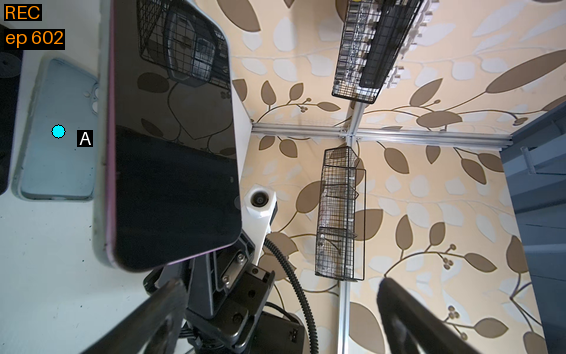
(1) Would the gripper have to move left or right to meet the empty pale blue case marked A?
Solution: Left
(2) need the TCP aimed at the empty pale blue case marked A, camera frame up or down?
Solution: Up
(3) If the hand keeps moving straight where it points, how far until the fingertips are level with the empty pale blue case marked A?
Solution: 16.6 cm
